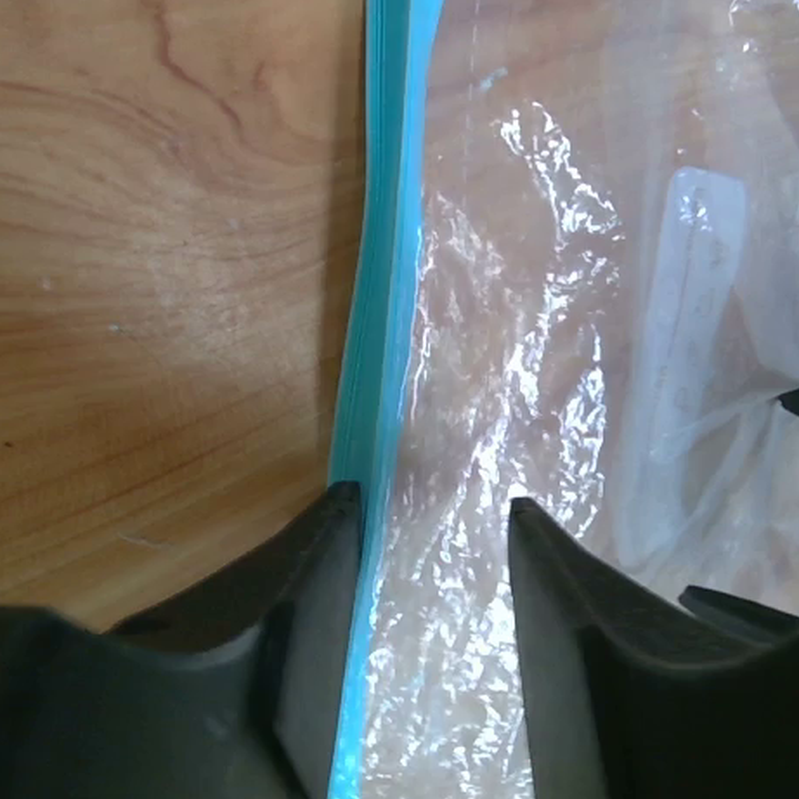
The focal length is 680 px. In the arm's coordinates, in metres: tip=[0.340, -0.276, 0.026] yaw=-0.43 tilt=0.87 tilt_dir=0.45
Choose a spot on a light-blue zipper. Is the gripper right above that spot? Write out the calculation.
Light-blue zipper: at (392, 231)
Going straight down, the gripper lands at: (396, 484)
Error right in the picture ≈ -0.007 m
Error up in the picture ≈ 0.057 m
Picture right, in the arm's axes = (cos(yaw), sin(yaw)) = (cos(-0.43), sin(-0.43)) = (0.909, -0.417)
Picture up, in the arm's axes = (-sin(yaw), cos(yaw)) = (0.417, 0.909)
Move = error right · picture right + error up · picture up = -0.007 · (0.909, -0.417) + 0.057 · (0.417, 0.909) = (0.017, 0.055) m
Goal = tip + move = (0.340, -0.276) + (0.017, 0.055) = (0.357, -0.221) m
Distance to move = √(0.017² + 0.055²) = 0.058 m
Lined up (within 0.02 m)? 0.058 ≥ 0.02, so no
